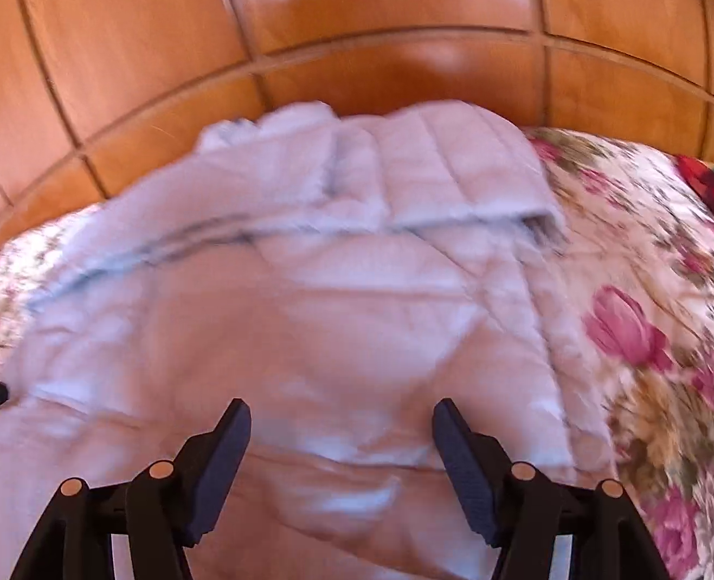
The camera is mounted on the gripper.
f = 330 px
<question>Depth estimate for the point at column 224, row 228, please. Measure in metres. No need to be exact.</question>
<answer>0.23 metres.</answer>
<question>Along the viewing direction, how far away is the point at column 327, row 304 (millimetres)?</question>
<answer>162 millimetres.</answer>
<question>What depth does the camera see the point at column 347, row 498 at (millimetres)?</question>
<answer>102 millimetres.</answer>
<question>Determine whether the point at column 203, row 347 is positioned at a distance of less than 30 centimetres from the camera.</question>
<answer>Yes.</answer>
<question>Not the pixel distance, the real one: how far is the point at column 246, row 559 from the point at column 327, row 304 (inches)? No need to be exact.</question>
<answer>5 inches.</answer>
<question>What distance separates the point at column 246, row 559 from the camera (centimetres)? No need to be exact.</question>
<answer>9 centimetres.</answer>
